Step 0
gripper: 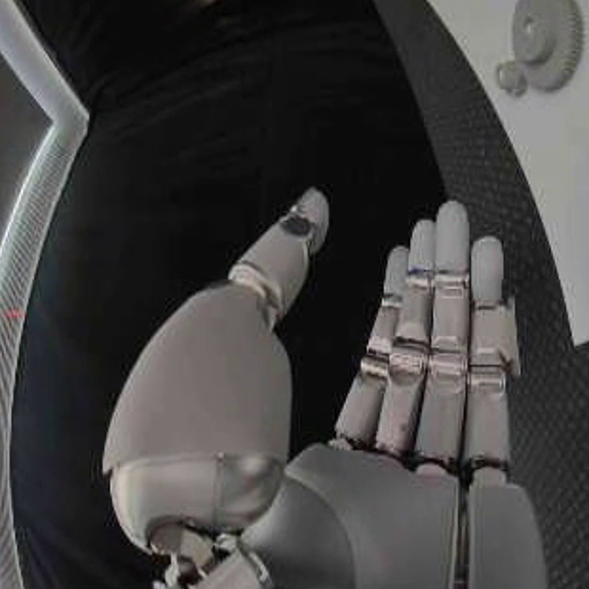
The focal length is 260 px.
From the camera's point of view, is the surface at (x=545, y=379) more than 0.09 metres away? Yes
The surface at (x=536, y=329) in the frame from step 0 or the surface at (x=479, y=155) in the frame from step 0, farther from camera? surface at (x=479, y=155) in the frame from step 0
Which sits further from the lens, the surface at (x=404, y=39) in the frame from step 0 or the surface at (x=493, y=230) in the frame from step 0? surface at (x=404, y=39) in the frame from step 0
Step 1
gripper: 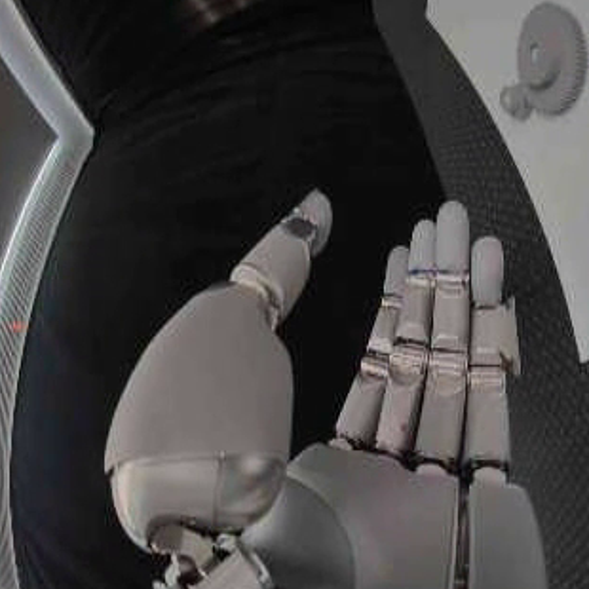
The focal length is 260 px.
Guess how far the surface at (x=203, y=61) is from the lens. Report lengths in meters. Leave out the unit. 1.079
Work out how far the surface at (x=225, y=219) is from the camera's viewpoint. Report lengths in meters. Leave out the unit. 0.809
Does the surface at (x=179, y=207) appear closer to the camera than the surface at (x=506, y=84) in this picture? No
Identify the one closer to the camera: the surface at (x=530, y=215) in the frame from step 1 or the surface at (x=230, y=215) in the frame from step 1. surface at (x=530, y=215) in the frame from step 1
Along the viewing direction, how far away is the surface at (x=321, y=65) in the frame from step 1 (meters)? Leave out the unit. 0.955
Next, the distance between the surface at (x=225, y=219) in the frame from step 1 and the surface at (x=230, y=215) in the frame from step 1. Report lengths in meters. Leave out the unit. 0.021
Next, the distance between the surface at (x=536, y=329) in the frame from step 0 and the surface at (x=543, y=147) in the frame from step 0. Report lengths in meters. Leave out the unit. 0.110
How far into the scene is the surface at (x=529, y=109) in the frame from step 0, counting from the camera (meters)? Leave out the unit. 0.119
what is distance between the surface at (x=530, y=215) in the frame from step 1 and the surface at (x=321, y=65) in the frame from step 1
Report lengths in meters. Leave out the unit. 1.095
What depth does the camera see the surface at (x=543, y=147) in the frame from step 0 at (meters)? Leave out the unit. 0.113
